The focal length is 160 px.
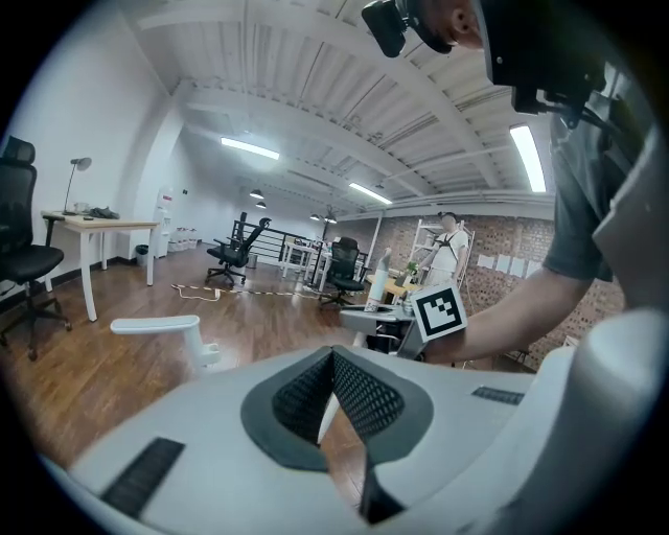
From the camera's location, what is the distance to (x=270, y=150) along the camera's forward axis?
277.7cm

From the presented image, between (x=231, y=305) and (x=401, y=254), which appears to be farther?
(x=401, y=254)

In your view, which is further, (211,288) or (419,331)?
(211,288)

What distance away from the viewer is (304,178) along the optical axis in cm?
509.6

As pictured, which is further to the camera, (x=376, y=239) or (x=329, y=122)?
(x=376, y=239)

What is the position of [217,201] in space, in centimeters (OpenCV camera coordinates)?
(-447.7, -239.7, 497.0)

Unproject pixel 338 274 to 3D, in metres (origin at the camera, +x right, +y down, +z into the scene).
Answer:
(0.049, 0.192, 2.895)

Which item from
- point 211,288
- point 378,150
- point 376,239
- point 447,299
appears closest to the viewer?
point 447,299

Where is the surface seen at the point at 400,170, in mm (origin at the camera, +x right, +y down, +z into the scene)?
(1492, -2131, 3152)

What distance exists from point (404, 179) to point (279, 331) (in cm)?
387.3

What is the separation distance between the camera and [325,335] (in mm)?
1811

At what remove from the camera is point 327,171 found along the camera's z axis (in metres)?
4.70

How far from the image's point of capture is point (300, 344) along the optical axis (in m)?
1.53

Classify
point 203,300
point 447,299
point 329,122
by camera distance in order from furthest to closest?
point 329,122 > point 203,300 > point 447,299

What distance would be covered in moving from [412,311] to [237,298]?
2419 mm

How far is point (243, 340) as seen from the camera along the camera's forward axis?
129.2 cm

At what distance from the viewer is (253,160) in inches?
178.65

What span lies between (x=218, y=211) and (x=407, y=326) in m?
7.23

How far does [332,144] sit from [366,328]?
335.2cm

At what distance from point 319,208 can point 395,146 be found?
4493 mm

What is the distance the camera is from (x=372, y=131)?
7.881ft

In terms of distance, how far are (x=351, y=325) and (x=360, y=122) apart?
3.34 metres

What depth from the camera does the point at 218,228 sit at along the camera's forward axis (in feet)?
18.71
